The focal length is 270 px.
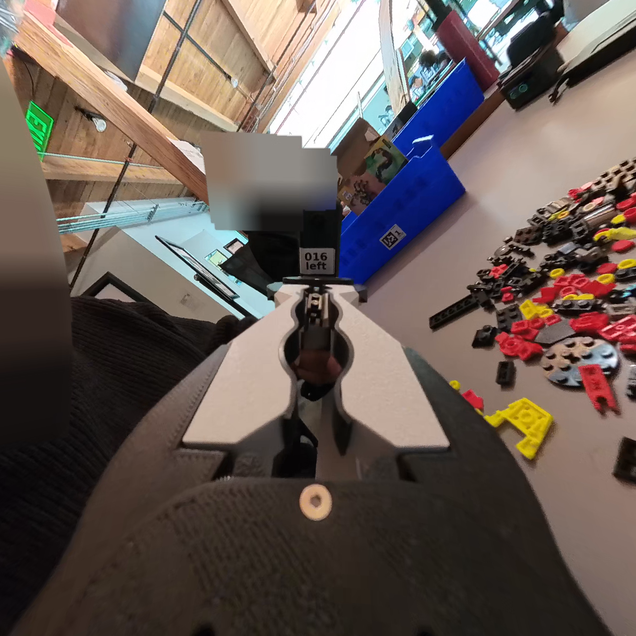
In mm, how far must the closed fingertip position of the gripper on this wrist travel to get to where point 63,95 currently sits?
3944

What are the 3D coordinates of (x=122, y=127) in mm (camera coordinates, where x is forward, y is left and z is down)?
(1738, 1274, -1244)

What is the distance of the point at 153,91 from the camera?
2959 mm

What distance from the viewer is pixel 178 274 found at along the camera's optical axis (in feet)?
12.499

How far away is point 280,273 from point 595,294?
3.544 ft

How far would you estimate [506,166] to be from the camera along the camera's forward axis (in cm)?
38.5

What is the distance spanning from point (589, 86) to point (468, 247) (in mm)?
271

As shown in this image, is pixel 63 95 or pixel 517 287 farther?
pixel 63 95

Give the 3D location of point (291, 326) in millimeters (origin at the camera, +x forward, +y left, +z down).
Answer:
(104, 11, 3)

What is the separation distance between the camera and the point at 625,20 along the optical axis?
0.334m

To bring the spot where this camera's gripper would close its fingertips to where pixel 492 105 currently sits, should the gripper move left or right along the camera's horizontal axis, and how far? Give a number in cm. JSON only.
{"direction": "right", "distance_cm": 41.4}

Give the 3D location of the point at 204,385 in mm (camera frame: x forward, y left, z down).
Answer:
(79, 34, 20)

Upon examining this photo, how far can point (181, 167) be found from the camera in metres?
1.808

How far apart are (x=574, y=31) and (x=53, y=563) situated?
3.521ft

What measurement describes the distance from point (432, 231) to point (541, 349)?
331 millimetres

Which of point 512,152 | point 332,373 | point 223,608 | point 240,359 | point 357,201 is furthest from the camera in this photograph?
point 357,201

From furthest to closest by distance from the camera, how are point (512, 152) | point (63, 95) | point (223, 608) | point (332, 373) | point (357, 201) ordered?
point (63, 95) → point (357, 201) → point (512, 152) → point (332, 373) → point (223, 608)

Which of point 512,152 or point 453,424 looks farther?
point 512,152

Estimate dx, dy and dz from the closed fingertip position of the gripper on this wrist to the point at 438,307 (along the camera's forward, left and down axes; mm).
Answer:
(135, -130, 3)

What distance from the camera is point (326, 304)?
0.475ft

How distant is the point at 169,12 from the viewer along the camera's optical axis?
278.5cm

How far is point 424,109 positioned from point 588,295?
72.8cm

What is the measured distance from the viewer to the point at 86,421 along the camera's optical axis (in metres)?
0.233

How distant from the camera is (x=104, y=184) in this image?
3605mm

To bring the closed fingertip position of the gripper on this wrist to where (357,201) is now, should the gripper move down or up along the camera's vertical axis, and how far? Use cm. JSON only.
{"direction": "up", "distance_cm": 23.3}

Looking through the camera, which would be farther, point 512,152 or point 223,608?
point 512,152

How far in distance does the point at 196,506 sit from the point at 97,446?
0.841 ft
